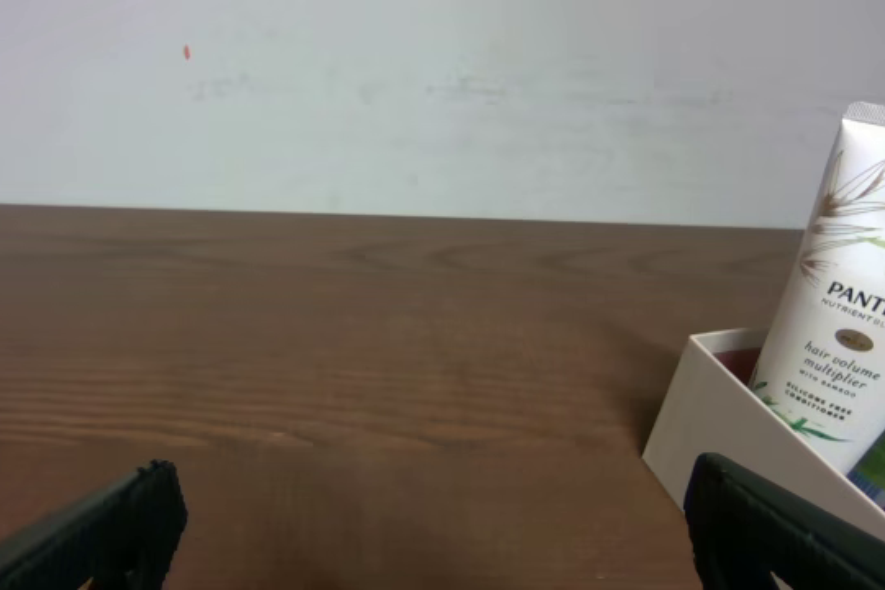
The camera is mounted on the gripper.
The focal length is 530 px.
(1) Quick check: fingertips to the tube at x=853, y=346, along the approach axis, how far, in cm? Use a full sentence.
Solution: In the gripper's forward direction, the gap from the tips to the tube at x=853, y=346 measures 11.5 cm.
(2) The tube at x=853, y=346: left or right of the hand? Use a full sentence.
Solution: To reach the tube at x=853, y=346, the hand has to go right.
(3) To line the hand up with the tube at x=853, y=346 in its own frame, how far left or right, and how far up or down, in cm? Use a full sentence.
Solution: The in-plane displacement from the gripper axis to the tube at x=853, y=346 amounts to 17.8 cm to the right and 4.1 cm down.
